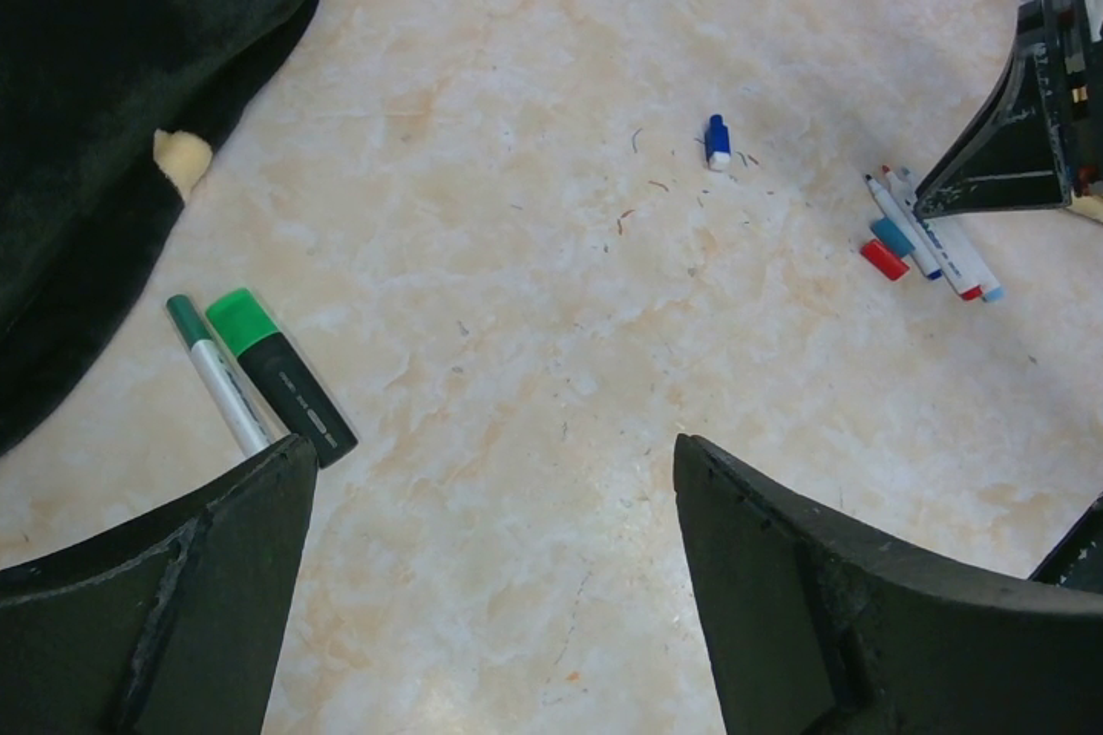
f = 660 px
Does the blue cap at 886,230 sit sideways between the green cap at 236,314 and the image's right edge?
=> yes
Suppose the camera were aimed squarely at the blue cap at 886,230. Which way, right or left, should it pan to center the green cap at 236,314?
=> left
